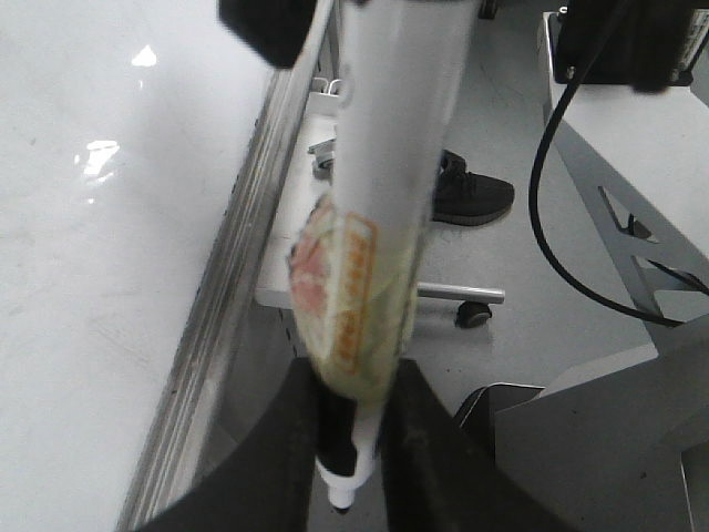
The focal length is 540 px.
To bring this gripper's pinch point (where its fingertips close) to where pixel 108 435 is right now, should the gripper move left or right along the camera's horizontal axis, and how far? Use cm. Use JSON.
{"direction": "left", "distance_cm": 7.3}

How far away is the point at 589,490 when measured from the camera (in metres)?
0.549

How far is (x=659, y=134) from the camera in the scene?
0.398 meters

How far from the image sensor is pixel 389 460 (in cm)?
9.8

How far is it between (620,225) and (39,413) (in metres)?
0.424

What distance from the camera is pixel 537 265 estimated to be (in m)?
1.243

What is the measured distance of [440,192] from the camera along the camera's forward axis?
1.295 m

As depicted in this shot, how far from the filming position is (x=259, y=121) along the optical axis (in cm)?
25.2

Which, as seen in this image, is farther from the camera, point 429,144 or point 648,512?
point 648,512

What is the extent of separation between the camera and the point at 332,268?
83 millimetres

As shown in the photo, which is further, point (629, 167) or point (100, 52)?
point (629, 167)

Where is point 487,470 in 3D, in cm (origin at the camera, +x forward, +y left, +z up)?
(7.4, -1.8, -3.1)

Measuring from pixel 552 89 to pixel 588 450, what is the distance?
0.372 meters

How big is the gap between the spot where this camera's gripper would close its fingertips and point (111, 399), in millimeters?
91

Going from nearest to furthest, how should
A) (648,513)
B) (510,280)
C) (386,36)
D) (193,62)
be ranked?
(386,36) → (193,62) → (648,513) → (510,280)

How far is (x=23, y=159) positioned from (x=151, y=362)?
75 millimetres

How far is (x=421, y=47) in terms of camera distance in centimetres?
6.1

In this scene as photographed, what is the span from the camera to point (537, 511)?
0.214 feet

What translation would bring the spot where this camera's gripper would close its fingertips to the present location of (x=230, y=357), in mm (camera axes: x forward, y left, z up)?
(78, 44, -7)

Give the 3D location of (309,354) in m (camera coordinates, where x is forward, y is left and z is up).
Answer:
(0.106, 0.009, -0.021)

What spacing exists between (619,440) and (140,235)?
1.641 ft

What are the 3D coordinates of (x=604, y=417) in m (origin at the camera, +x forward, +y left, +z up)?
(0.550, -0.248, -0.173)

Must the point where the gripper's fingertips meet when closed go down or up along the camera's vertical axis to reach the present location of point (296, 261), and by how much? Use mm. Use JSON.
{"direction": "up", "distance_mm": 30}

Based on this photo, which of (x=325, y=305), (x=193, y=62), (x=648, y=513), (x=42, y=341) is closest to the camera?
(x=325, y=305)

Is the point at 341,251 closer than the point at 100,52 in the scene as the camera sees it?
Yes

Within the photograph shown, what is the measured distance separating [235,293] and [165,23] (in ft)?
0.386

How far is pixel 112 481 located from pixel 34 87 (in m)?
0.128
